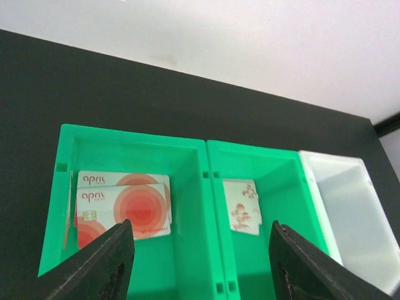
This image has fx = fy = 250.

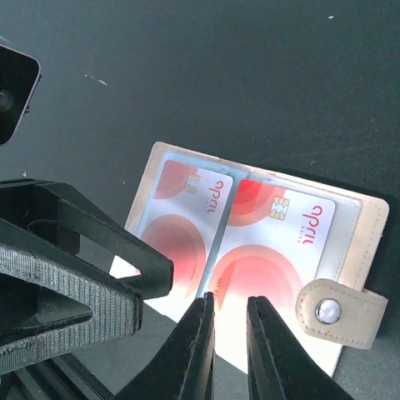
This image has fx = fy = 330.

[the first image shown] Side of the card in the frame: left.
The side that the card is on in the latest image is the right.
